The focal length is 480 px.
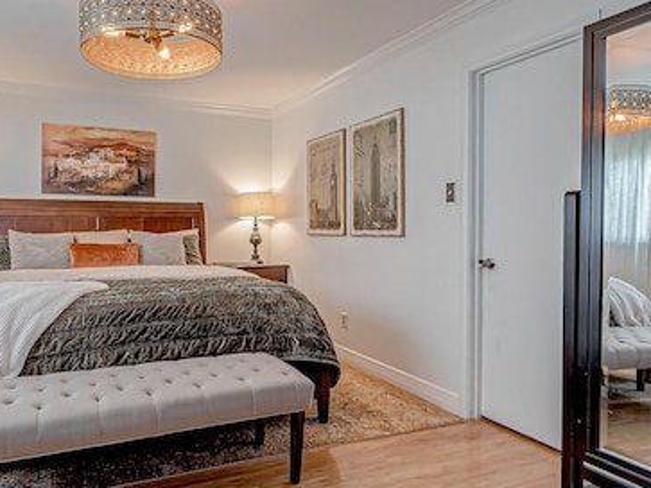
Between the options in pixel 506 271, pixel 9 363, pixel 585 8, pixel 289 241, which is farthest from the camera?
pixel 289 241

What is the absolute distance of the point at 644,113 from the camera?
2.07m

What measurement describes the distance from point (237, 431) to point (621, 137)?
2.29 m

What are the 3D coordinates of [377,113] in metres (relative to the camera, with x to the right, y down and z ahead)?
(0.37, -1.02, 3.88)

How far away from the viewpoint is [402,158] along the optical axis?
3603 millimetres

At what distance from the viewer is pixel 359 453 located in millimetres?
2520

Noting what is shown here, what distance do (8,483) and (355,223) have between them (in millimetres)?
2995

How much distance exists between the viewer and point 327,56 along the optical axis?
12.6ft

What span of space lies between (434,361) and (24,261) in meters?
3.21

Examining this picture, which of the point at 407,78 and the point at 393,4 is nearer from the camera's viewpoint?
the point at 393,4

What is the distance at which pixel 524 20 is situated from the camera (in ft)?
9.14

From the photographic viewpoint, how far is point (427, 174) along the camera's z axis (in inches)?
134

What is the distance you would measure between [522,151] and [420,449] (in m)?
1.71

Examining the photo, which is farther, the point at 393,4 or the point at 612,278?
the point at 393,4

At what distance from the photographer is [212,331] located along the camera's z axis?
2.49 metres

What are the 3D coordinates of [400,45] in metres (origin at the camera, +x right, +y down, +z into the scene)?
(0.51, -1.43, 3.57)

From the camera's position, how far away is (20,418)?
1.56 meters

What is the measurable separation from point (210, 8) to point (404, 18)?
1.53 m

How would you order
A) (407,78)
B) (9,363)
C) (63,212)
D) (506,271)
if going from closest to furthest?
(9,363), (506,271), (407,78), (63,212)

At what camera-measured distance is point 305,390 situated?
2.16 m

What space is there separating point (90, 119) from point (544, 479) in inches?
178

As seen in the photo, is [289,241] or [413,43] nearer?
[413,43]

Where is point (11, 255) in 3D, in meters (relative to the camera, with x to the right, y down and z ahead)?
(-2.57, 0.10, 3.56)
